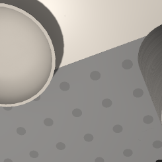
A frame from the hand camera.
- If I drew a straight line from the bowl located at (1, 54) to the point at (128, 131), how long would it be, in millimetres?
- 164 millimetres
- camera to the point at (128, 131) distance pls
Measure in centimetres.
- 34.2 centimetres
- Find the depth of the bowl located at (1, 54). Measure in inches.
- 11.9 inches
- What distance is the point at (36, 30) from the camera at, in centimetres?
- 28.4 centimetres
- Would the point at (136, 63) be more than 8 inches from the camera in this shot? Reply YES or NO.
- YES
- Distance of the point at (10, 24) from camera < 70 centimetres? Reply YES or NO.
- YES
